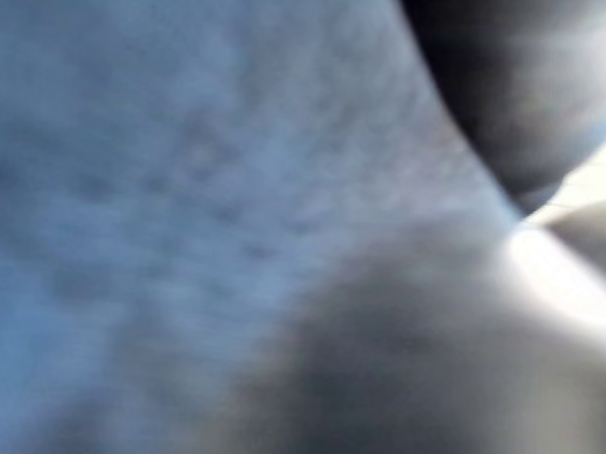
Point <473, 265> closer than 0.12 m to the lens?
yes
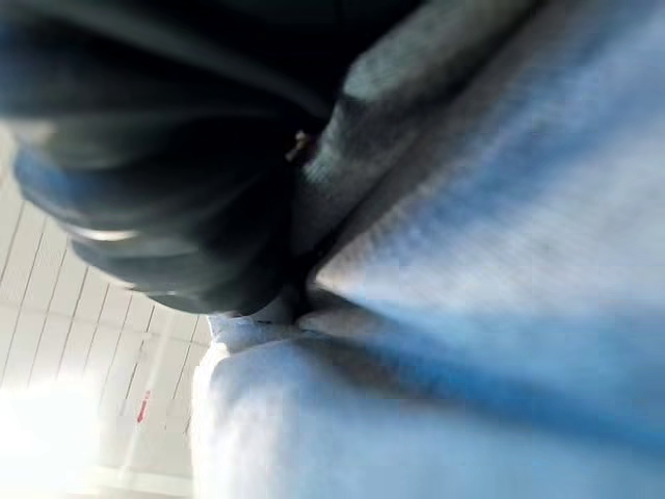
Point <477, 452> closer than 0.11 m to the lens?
yes
